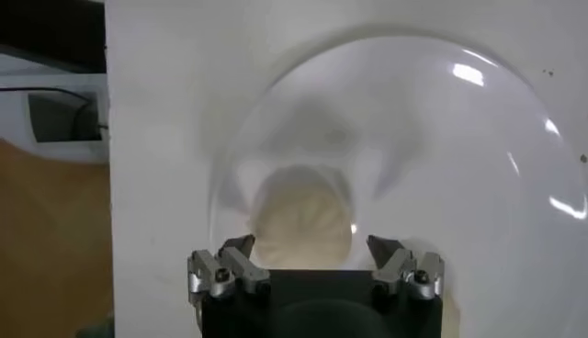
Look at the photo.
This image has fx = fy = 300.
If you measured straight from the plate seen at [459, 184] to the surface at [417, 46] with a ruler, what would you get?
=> 12.4 centimetres
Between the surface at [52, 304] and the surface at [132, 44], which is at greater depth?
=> the surface at [52, 304]
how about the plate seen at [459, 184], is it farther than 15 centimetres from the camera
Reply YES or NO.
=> YES
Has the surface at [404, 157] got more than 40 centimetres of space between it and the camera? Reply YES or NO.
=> NO
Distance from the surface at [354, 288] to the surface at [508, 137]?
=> 20.7 centimetres
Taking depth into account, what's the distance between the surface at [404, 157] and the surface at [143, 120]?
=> 22.9 centimetres
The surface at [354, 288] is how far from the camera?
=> 15.0 centimetres
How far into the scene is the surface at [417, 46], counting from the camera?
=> 23.9 centimetres
